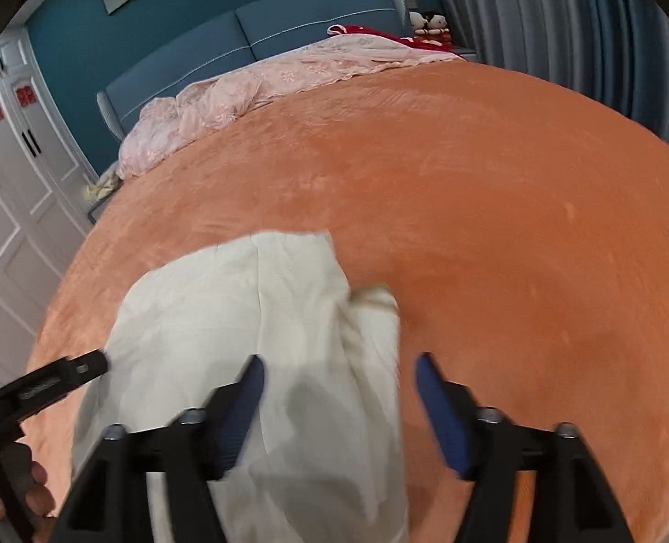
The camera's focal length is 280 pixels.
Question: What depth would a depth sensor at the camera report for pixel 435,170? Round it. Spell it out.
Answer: Thirty-three centimetres.

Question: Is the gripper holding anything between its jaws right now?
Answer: No, nothing appears to be gripped between its open jaws.

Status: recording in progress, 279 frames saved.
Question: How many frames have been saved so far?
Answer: 279 frames have been saved so far.

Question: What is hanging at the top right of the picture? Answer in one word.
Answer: Curtain

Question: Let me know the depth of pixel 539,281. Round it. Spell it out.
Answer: Nineteen centimetres.

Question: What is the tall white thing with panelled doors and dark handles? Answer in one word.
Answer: Wardrobe

